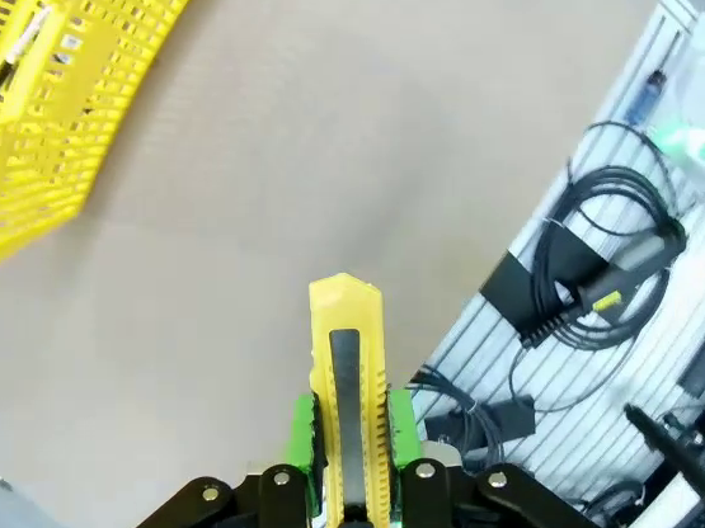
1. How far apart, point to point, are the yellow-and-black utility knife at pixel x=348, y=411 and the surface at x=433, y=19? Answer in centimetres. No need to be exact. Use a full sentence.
The surface at x=433, y=19 lies at a distance from the yellow-and-black utility knife at pixel x=348, y=411 of about 34 centimetres.
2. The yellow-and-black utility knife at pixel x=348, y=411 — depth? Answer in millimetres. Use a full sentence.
From where the picture was taken, the yellow-and-black utility knife at pixel x=348, y=411 is about 132 millimetres away.
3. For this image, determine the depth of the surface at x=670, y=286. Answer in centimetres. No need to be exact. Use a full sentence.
Along the camera's viewing axis, the surface at x=670, y=286 is 53 centimetres out.
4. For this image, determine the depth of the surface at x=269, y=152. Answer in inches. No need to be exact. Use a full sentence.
The surface at x=269, y=152 is at a depth of 15 inches.
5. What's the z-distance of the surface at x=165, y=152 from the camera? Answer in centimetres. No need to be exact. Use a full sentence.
From the viewpoint of this photo, the surface at x=165, y=152 is 37 centimetres away.
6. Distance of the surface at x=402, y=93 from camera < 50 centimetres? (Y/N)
Y
